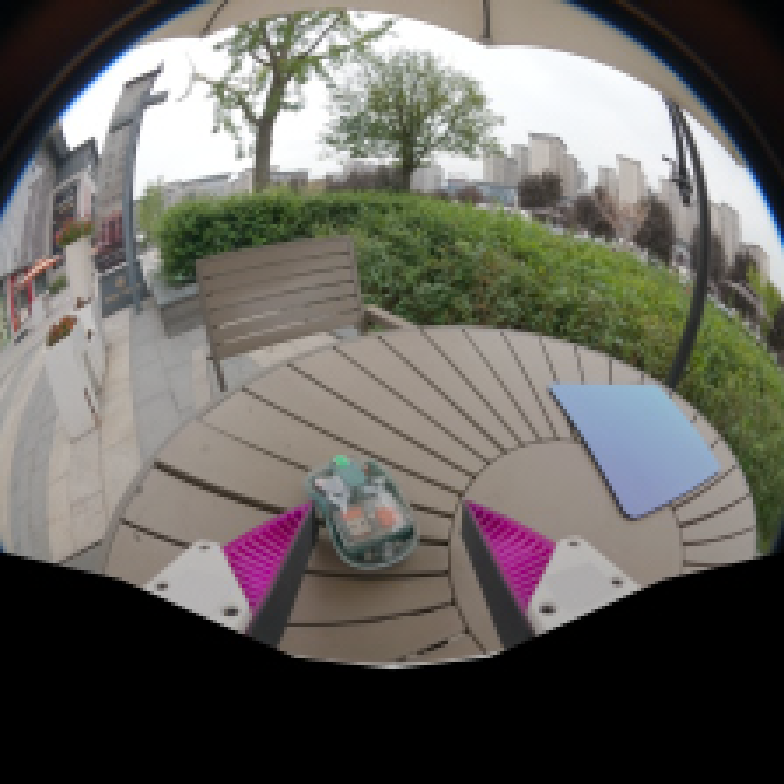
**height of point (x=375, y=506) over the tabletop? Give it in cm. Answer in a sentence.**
It's 3.0 cm up.

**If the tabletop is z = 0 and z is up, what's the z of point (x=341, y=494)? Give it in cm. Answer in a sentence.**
It's 3.1 cm up.

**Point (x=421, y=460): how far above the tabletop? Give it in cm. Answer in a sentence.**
Its height is 0.0 cm.

